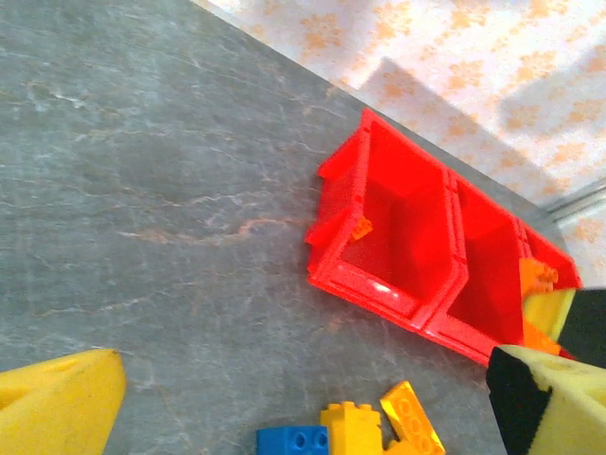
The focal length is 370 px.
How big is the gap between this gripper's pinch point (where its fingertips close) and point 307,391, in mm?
210

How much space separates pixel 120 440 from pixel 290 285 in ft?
0.53

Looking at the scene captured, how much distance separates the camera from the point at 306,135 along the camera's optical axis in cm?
43.1

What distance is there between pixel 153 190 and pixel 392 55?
1.283 feet

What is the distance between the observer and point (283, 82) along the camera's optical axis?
0.45 meters

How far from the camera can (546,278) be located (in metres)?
0.27

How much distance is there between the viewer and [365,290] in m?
0.31

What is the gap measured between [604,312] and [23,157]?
0.38 meters

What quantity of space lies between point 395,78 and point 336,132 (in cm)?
15.6

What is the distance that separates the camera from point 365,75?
1.769ft

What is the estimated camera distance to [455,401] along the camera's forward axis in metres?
0.36

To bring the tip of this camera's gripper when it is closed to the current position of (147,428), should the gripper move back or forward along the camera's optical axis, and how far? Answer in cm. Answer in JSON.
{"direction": "forward", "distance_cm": 12.3}

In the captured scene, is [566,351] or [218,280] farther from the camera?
[218,280]

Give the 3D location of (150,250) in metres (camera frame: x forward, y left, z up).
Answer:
(0.267, 0.106, -0.016)

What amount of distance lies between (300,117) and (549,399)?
40.7 centimetres

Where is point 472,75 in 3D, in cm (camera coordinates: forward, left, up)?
(53.7, -25.4, 22.2)

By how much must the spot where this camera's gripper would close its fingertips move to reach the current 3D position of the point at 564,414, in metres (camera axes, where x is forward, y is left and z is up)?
(-0.026, -0.048, 0.001)

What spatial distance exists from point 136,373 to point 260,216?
0.16 metres

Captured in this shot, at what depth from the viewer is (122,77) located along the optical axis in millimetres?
325

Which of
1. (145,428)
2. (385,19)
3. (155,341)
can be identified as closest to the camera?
(145,428)

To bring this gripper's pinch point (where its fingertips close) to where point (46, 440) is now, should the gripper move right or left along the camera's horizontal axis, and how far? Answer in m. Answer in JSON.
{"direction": "left", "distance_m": 0.048}

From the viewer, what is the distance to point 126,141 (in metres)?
0.30

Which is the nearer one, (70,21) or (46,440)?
(46,440)

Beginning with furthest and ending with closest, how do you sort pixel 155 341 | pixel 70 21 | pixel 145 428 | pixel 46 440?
pixel 70 21
pixel 155 341
pixel 145 428
pixel 46 440

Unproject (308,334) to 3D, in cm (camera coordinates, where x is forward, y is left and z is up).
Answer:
(30.7, -0.8, -8.7)

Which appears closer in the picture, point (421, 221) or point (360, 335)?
point (360, 335)

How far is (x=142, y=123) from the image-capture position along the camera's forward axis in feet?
1.03
